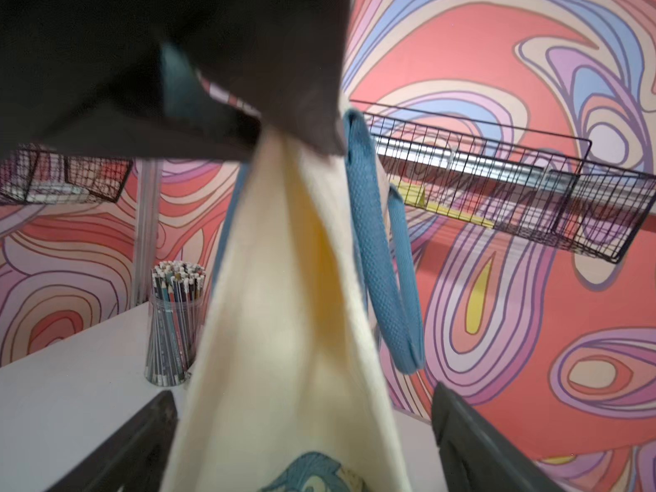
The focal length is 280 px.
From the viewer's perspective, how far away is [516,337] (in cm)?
53.6

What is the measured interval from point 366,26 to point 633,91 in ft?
1.375

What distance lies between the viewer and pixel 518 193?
49.3 cm

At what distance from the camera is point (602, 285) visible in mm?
492

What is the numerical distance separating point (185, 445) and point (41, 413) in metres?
0.512

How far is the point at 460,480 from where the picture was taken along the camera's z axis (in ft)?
0.284

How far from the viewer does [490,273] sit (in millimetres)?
531

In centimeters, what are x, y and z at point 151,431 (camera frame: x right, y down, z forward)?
(-5.1, 5.0, 7.7)

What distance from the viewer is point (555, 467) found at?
0.543 meters

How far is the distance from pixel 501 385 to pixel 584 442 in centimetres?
15.1

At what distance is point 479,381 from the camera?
55.8 cm

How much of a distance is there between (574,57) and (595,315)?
0.385 meters

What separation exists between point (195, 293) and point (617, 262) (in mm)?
685

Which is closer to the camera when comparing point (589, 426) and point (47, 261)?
point (47, 261)

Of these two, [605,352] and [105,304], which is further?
[105,304]

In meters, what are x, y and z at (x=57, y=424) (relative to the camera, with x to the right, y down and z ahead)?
(-0.378, 0.231, 0.363)

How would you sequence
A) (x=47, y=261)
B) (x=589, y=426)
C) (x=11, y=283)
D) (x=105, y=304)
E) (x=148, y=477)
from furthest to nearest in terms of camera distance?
(x=105, y=304) > (x=589, y=426) > (x=47, y=261) > (x=11, y=283) > (x=148, y=477)

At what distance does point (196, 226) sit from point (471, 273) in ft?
1.973

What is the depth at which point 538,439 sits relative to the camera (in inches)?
21.45

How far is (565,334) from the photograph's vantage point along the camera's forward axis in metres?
0.515

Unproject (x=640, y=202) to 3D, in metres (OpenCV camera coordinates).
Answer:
(0.462, -0.060, 0.450)

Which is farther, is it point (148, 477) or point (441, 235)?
point (441, 235)

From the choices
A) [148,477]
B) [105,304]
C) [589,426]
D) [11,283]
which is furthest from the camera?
[105,304]
